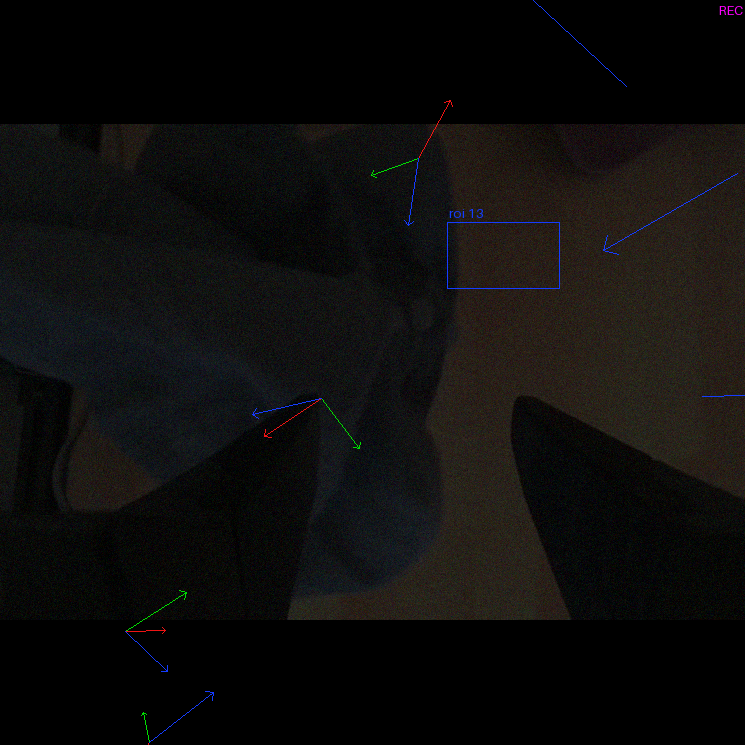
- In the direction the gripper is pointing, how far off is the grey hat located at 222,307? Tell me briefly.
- 4.3 centimeters from the fingertips.
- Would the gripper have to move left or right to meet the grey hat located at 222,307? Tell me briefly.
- Left, that's it.
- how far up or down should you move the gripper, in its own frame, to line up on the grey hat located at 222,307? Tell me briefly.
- About 1.8 centimeters up.
